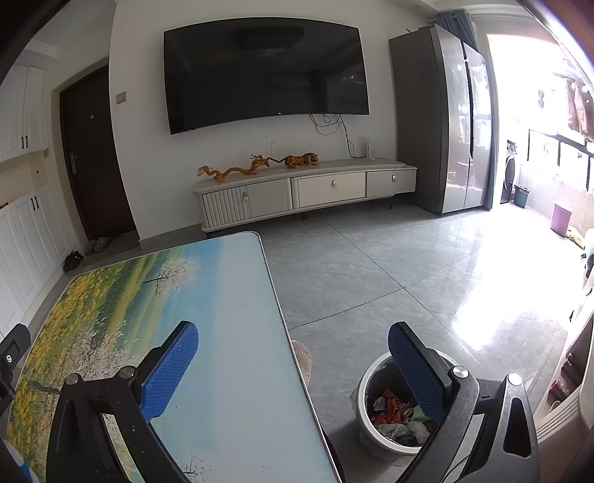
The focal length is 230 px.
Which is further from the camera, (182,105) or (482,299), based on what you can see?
(182,105)

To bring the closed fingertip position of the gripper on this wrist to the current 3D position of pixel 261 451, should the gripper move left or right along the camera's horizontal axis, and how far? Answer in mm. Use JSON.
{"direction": "left", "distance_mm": 30}

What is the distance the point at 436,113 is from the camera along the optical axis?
1.301 metres

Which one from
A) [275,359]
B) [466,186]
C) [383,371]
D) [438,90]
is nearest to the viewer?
[275,359]

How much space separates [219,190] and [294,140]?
727mm

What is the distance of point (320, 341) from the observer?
80.1cm

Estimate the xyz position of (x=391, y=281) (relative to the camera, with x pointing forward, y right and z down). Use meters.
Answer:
(1.048, 0.481, 0.112)

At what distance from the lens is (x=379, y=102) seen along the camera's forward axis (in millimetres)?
1646

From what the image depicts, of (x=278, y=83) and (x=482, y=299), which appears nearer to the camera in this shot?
(x=482, y=299)

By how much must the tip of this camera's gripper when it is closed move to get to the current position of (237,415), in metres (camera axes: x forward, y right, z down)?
(0.055, -0.056, 0.119)

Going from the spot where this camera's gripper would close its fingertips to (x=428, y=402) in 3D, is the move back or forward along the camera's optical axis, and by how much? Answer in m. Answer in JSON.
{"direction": "back", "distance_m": 0.068}

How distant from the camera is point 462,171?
4.970 feet

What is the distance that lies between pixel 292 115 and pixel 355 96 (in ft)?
1.909

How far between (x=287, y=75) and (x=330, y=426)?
198.7 cm

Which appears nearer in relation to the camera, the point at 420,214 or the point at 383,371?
the point at 383,371

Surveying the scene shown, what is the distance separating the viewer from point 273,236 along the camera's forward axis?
5.105 ft

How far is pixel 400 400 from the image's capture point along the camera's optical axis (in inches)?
18.51

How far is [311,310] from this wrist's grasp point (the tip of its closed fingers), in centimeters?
84.2

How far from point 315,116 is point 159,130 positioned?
3.946ft

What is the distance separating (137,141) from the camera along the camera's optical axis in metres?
1.222

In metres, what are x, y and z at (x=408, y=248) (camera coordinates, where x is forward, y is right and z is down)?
(1.303, 0.723, -0.068)

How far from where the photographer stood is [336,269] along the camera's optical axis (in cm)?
118.4

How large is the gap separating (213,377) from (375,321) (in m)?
0.765

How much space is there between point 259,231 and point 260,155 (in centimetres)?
55.6

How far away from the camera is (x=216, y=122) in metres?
1.321

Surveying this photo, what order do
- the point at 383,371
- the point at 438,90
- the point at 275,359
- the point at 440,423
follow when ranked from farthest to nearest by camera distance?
the point at 438,90 → the point at 383,371 → the point at 275,359 → the point at 440,423

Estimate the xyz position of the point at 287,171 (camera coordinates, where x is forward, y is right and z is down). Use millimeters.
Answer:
(1485, -36, -595)
